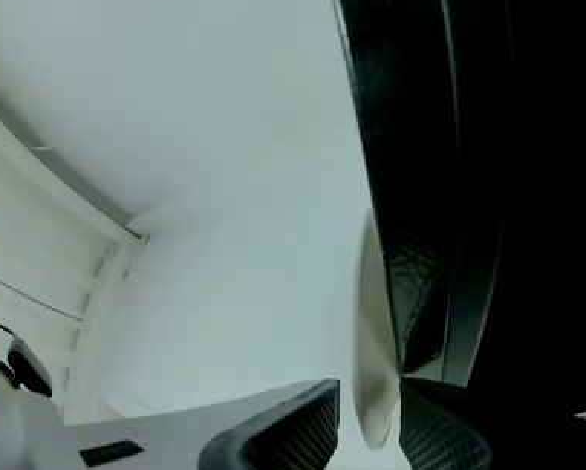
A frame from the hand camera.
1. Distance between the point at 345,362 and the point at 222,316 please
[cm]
About 49.7 centimeters.
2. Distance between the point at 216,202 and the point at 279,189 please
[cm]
About 35.1 centimeters.
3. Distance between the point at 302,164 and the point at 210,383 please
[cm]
About 83.0 centimeters.
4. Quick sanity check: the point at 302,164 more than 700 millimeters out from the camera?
yes
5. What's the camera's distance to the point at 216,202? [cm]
Looks like 113.8 centimeters.
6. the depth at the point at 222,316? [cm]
Depth: 84.6 centimeters.
